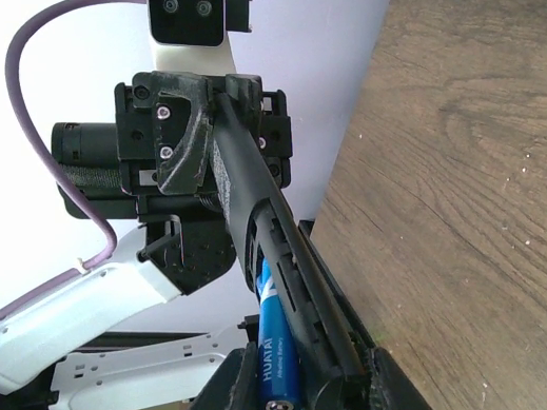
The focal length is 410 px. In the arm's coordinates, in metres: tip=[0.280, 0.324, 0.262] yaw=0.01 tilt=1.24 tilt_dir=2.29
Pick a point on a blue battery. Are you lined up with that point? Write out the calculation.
Blue battery: pixel (278, 360)
Spot straight below the gripper: (329, 371)
Error right in the picture ≈ 0.004 m
Error up in the picture ≈ 0.002 m
Picture right, in the arm's axes = (cos(yaw), sin(yaw)) = (cos(0.01), sin(0.01)) = (1.000, 0.010)
Picture up, in the arm's axes = (-sin(yaw), cos(yaw)) = (-0.010, 1.000)
Move = error right × picture right + error up × picture up = 0.004 × (1.000, 0.010) + 0.002 × (-0.010, 1.000) = (0.004, 0.002) m
New position = tip + move = (0.280, 0.324) + (0.004, 0.002) = (0.284, 0.326) m
Length of the move = √(0.004² + 0.002²) = 0.004 m
Lined up (within 0.02 m)? 0.004 < 0.02, so yes
